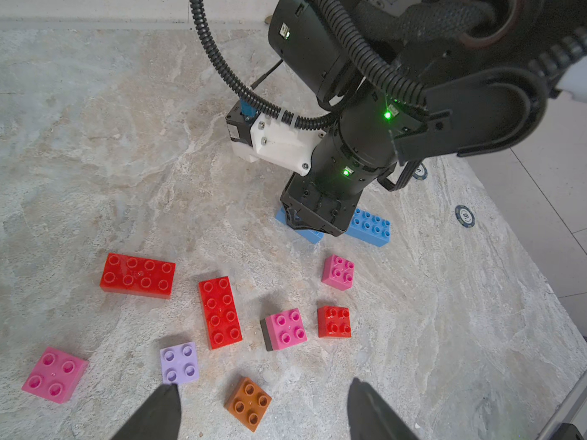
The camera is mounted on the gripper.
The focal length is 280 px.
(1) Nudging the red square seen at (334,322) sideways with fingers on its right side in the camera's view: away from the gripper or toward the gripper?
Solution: toward the gripper
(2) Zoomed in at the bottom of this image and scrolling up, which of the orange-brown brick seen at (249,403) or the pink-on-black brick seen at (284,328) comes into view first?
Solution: the orange-brown brick
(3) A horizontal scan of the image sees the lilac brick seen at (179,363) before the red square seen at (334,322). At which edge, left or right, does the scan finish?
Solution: right
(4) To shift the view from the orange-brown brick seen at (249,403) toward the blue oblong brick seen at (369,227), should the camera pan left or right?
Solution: right
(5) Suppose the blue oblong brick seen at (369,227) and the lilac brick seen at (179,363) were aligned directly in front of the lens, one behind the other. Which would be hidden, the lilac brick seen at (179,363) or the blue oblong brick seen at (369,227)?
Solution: the blue oblong brick
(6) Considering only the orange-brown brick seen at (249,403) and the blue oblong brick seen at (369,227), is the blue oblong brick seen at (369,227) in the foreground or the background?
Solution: the background
